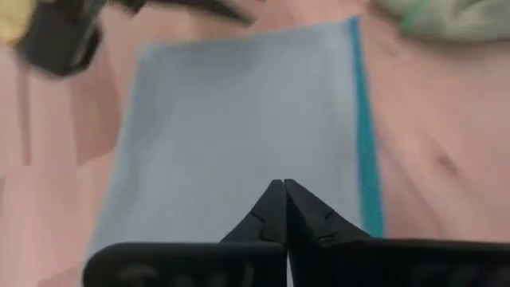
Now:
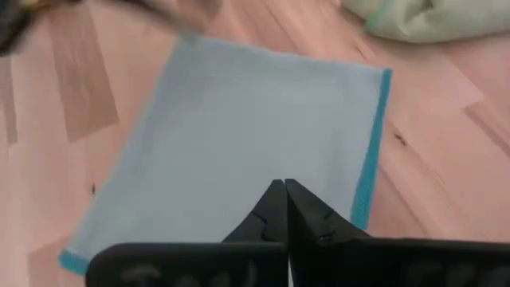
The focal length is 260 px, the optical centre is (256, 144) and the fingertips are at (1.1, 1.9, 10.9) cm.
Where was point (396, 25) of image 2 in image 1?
[441, 21]
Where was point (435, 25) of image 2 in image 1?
[490, 18]
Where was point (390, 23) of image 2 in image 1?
[434, 18]
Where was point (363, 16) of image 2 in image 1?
[399, 12]
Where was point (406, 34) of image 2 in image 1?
[454, 29]
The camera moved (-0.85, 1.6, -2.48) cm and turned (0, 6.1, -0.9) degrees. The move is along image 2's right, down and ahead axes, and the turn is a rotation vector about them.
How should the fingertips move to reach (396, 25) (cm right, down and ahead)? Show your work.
Same point in image 1: (441, 21)
Lens distortion: small
Without the rotation = (441, 21) rotated by (0, -6.1, 0.9) degrees = (404, 32)
Shift in x = 404 - 396 = 8 px, too small to triangulate
Depth by eye ≈ 19.7 cm
Right of the camera ≈ 10.8 cm
Down from the camera ≈ -9.1 cm
Offset = (right, down, depth) - fingertips = (10.8, -9.1, 19.7) - (1.1, 1.9, 10.9) = (9.7, -11.0, 8.8) cm
Would the fingertips close on that exact spot? no
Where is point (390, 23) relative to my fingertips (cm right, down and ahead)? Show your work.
Same point in image 1: (434, 18)
Lens distortion: small
Without the rotation = (434, 18) rotated by (0, -6.1, 0.9) degrees = (398, 28)
Shift in x = 398 - 390 = 8 px, too small to triangulate
Depth by eye ≈ 19.9 cm
Right of the camera ≈ 10.4 cm
Down from the camera ≈ -9.4 cm
Offset = (right, down, depth) - fingertips = (10.4, -9.4, 19.9) - (1.1, 1.9, 10.9) = (9.3, -11.3, 9.0) cm
Would the fingertips close on that exact spot? no
